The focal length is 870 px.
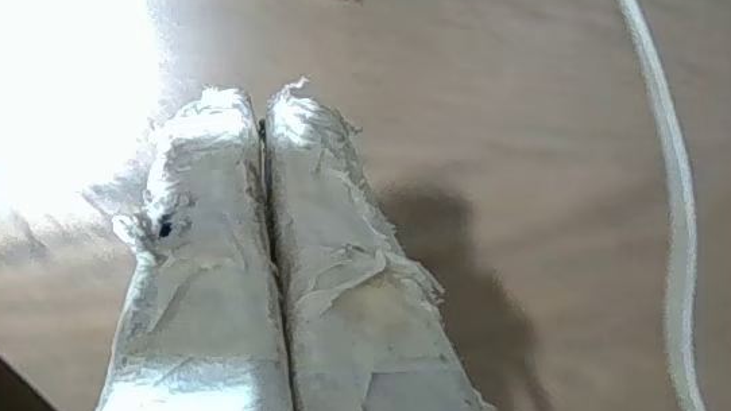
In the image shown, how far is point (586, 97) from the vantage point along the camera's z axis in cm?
64.2

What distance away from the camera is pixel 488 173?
0.635 meters

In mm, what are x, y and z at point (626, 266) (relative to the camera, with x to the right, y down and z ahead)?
(176, 42, 660)

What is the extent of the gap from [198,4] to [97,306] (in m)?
0.223

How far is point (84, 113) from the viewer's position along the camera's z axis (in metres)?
0.579

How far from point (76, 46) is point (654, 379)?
47.2 cm

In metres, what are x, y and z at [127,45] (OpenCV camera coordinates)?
(-0.165, -0.111, 0.580)

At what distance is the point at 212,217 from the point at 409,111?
0.535 metres

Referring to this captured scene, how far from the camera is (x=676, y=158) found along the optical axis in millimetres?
656

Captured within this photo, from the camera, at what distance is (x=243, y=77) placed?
1.961ft

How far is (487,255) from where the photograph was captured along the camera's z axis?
64.1 cm

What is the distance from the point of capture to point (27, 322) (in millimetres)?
584

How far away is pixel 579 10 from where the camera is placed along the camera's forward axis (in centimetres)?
63.6

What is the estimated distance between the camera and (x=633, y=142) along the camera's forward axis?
65.1 centimetres

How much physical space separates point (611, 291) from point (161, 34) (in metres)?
0.364

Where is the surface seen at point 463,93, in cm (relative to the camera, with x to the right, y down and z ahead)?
(6.3, -7.8, 62.6)

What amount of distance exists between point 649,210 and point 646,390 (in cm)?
12.9

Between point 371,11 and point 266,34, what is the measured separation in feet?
0.243
